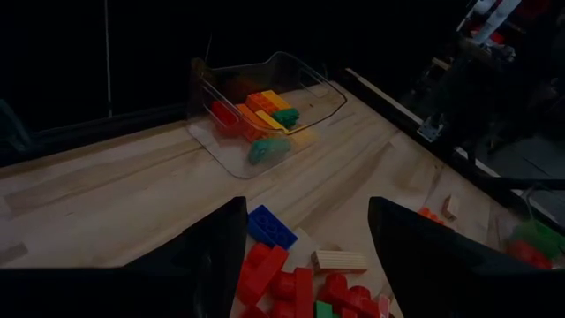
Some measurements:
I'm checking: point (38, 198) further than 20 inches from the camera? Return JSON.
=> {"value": false}
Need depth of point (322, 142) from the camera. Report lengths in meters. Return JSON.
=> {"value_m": 0.602}
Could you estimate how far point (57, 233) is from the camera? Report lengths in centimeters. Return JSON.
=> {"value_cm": 27.7}
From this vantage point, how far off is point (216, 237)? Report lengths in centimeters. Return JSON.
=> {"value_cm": 7.3}
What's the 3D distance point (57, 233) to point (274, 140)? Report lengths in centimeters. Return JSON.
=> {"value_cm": 28.6}
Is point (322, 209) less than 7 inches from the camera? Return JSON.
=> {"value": false}
